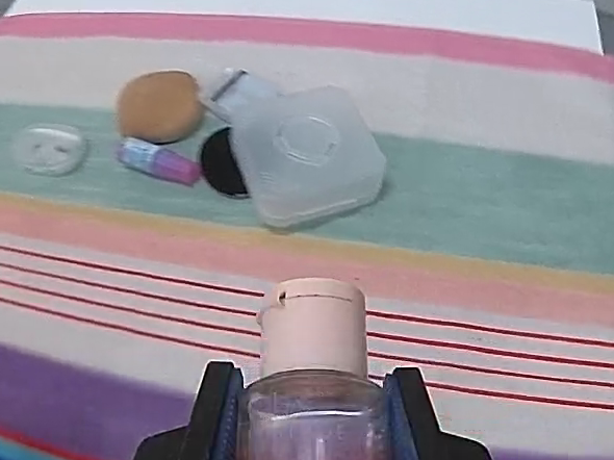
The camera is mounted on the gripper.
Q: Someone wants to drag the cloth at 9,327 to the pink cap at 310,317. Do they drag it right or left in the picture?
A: Right.
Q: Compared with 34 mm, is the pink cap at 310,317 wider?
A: No.
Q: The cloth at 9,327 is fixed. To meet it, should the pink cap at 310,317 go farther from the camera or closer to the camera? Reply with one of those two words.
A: Farther.
